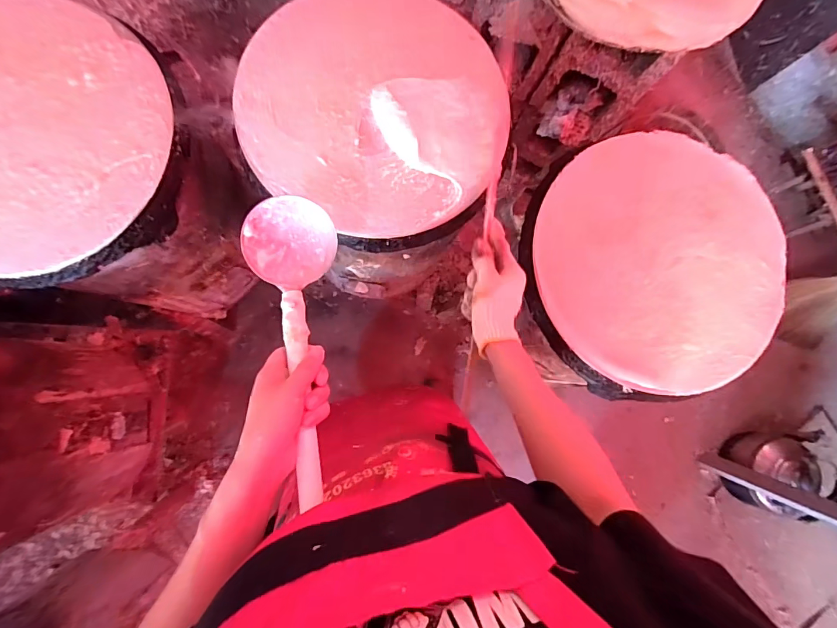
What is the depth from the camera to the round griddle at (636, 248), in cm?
61.9
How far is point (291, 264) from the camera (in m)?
0.385
